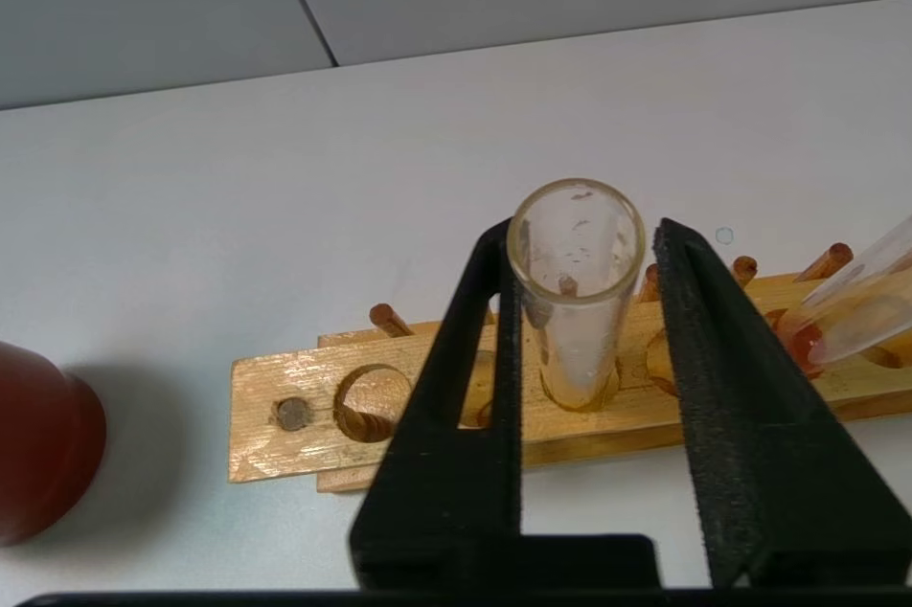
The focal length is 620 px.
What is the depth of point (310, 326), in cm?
28.2
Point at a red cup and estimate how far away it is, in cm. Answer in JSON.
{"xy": [16, 412], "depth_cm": 21.6}
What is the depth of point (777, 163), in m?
0.30
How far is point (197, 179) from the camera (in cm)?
31.7
